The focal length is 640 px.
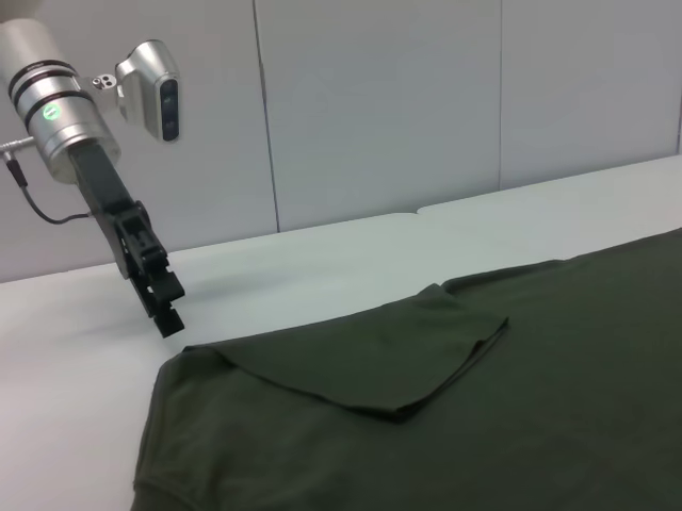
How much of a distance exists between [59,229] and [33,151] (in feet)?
0.314

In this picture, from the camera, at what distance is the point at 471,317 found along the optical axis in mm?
558

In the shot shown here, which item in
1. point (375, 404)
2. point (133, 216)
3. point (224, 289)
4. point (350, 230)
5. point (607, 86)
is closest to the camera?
point (375, 404)

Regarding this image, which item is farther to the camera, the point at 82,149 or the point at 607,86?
the point at 607,86

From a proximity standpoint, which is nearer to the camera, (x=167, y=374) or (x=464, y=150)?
(x=167, y=374)

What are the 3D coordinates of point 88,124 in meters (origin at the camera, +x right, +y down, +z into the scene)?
(-0.221, -0.114, 0.557)

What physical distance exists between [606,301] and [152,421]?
393mm

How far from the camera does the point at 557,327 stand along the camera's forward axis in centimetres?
53.3

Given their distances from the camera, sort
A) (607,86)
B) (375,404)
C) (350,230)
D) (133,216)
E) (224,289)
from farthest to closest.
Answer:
(607,86)
(350,230)
(224,289)
(133,216)
(375,404)

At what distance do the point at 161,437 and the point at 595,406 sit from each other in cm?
27.7

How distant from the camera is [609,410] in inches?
16.13

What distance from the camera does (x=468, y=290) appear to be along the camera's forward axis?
63.0 centimetres

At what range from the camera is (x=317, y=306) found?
625 millimetres

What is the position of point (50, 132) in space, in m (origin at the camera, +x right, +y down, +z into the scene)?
(-0.248, -0.104, 0.545)

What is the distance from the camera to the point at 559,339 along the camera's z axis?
1.675ft

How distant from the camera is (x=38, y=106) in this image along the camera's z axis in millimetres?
553

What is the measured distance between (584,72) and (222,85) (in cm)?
60.9

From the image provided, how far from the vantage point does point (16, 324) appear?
637mm

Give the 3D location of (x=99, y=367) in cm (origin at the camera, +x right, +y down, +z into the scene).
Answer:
(-20.2, 9.0, 53.1)

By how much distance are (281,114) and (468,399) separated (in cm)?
54.9

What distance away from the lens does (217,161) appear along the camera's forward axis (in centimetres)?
84.8

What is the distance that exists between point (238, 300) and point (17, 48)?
0.299 m

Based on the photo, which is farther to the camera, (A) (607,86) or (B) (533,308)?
(A) (607,86)
